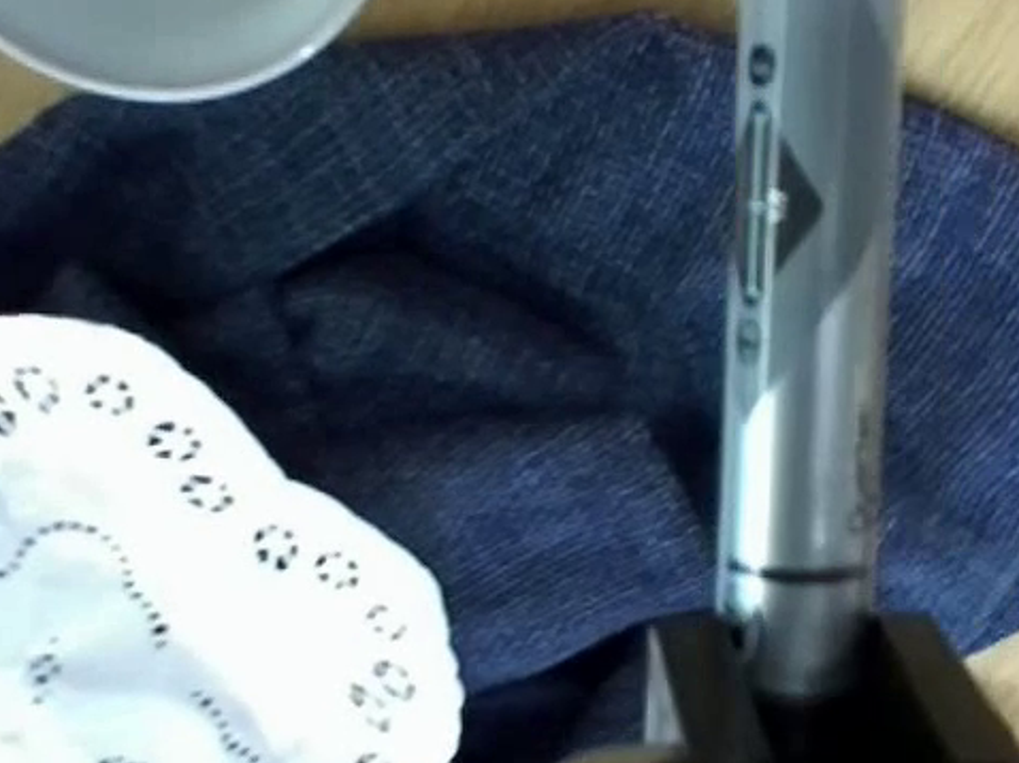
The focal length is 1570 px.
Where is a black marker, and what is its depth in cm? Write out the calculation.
Pixel: (804, 269)
Opposite edges: (736, 236), (892, 242)
Apparent span = sqrt((892 - 736)^2 + (242 - 236)^2) = 156 px
Real span ≈ 1.5 cm
Depth = focal length * real span / apparent span = 1570 * 1.5 / 156 = 15.1 cm
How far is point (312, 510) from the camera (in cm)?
35.1
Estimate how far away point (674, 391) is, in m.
0.426
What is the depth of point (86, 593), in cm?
38.5
